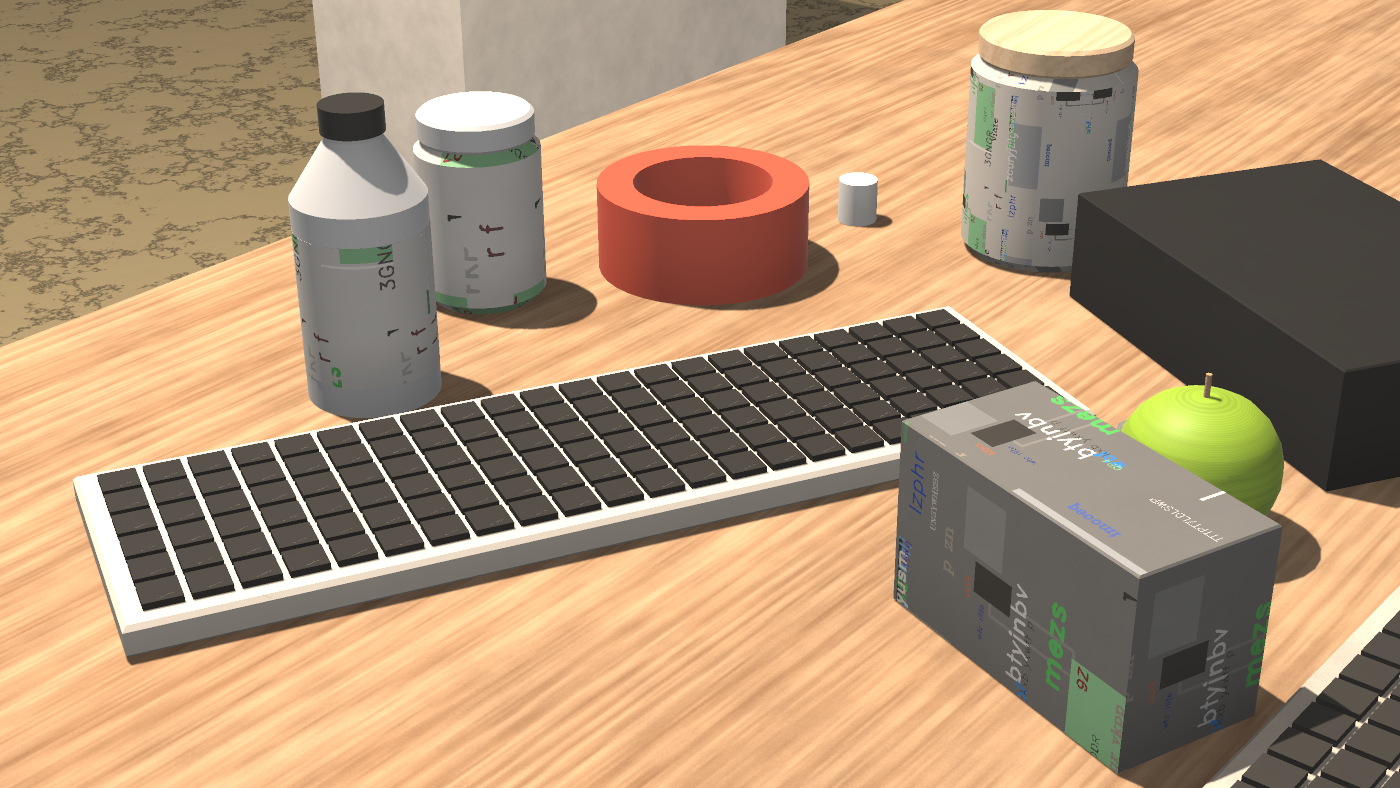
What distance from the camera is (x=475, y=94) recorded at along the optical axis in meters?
1.02

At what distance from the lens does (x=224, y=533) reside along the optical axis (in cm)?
78.9

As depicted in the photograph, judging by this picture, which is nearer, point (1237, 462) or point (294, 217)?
point (1237, 462)

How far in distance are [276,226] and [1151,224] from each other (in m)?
2.91

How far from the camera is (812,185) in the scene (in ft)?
3.90

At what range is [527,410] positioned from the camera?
891mm

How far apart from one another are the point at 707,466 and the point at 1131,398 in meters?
0.22

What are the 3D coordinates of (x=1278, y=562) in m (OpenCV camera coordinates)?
(0.236, 0.069, 0.798)

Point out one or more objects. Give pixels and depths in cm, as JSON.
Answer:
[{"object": "box", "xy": [1084, 571], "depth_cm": 66.2}]

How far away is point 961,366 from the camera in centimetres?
92.3

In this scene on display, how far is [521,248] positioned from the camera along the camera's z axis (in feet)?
3.30

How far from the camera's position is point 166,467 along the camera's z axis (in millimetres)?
838

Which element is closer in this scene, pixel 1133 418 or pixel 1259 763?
pixel 1259 763

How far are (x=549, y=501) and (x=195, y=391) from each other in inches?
8.95

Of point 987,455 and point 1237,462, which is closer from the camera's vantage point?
point 987,455

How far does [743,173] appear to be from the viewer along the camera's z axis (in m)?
1.09

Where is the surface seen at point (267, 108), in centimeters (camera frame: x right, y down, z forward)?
(-95.2, -62.9, 430.7)

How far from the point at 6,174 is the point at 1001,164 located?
10.844ft
